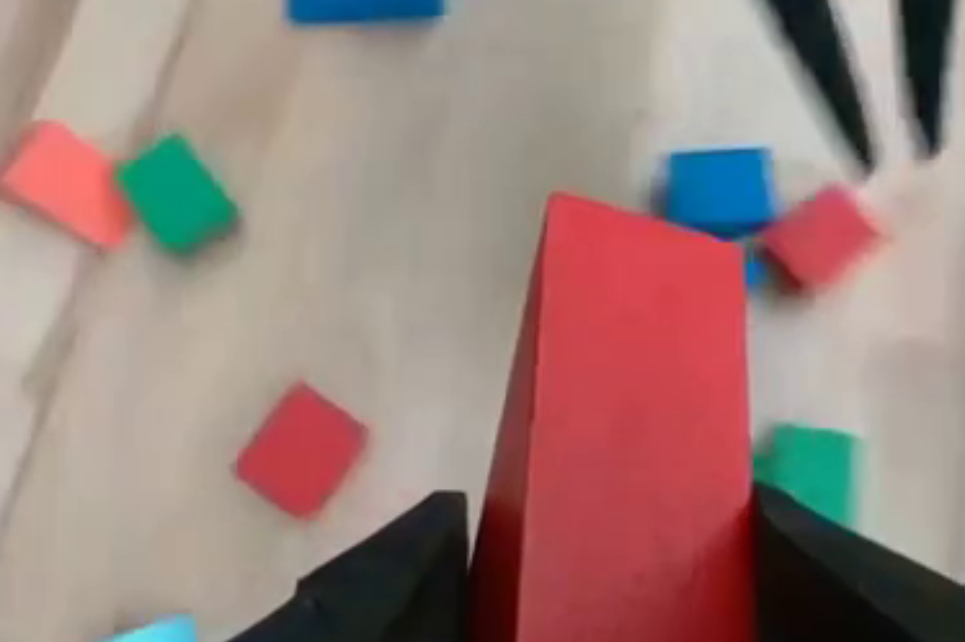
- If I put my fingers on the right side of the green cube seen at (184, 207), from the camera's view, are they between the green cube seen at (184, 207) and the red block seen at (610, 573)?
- yes
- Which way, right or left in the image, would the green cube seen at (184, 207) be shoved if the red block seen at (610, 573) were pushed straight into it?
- left
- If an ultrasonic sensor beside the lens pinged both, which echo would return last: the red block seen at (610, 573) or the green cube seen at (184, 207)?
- the green cube
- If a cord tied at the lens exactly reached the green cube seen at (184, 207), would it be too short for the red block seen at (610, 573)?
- no
